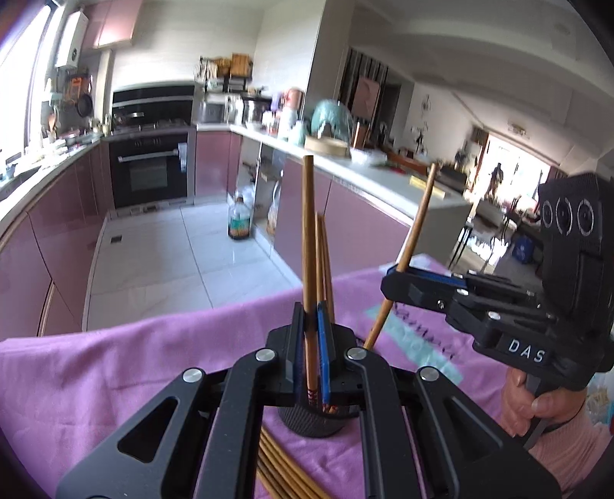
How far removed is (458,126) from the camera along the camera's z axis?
14.604ft

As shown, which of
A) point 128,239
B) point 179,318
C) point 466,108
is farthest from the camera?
point 466,108

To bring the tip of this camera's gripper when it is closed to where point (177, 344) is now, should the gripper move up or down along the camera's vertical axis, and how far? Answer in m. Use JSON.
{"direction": "down", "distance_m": 0.082}

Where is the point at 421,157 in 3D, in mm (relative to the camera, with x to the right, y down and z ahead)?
(1084, -862, 1968)

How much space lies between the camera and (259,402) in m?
0.06

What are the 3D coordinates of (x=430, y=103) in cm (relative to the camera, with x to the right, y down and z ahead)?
(244.9, -290.5, 363.5)

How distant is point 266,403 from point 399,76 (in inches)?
178.41

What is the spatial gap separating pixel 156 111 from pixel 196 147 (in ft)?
2.10

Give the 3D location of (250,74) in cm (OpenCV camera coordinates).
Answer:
(-64.6, -189.4, 201.7)

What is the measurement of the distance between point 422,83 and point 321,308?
15.848 ft

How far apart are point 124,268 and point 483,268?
4.18 metres

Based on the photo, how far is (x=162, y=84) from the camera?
1.53 m

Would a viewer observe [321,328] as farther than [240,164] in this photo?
No

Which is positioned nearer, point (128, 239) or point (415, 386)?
point (415, 386)

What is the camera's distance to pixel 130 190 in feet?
5.27

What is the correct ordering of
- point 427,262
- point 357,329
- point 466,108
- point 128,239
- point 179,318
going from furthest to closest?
point 466,108 → point 128,239 → point 427,262 → point 357,329 → point 179,318

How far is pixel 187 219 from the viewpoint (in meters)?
1.85

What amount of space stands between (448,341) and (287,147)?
1.13 meters

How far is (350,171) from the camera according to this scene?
0.83m

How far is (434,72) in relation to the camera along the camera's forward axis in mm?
2639

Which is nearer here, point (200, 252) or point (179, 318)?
point (179, 318)

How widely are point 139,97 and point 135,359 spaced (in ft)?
8.03

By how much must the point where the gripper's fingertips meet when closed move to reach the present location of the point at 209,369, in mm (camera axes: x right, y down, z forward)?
(-115, 106, 99)

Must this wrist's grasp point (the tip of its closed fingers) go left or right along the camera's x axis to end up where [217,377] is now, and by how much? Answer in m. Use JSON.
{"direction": "left", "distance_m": 0.031}

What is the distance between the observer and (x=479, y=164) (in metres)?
4.47

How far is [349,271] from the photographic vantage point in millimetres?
960

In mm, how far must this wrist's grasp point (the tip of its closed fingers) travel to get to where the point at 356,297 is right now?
264
